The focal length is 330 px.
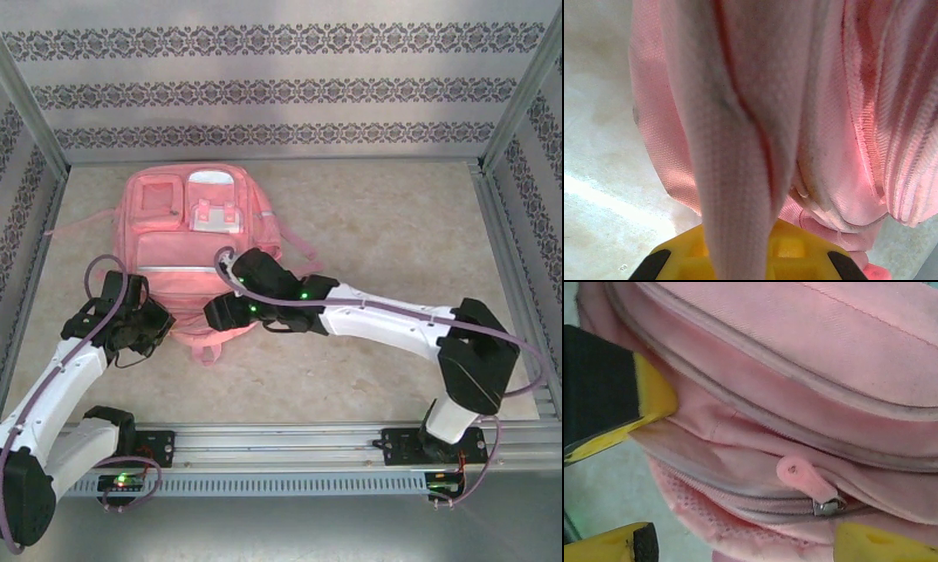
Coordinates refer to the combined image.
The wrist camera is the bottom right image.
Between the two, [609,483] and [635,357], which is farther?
[609,483]

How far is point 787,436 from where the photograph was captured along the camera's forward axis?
0.528 feet

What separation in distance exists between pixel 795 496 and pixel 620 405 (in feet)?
0.301

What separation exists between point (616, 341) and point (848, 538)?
0.169m

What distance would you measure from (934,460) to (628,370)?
0.145 m

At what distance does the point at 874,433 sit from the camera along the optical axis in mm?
144

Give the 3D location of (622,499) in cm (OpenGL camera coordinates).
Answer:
(-12.1, -7.3, -31.0)

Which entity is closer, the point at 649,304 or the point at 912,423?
the point at 912,423

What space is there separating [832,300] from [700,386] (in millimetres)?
80

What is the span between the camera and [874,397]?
0.437 ft

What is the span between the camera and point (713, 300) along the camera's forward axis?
152mm

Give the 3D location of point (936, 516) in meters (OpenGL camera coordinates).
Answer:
(0.075, -0.038, -0.135)

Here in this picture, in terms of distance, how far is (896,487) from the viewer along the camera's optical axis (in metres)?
0.143

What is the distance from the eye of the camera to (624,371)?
16.2 cm

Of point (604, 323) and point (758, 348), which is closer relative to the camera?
point (758, 348)

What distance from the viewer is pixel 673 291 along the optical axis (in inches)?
6.26

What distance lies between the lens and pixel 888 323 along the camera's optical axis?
5.03 inches
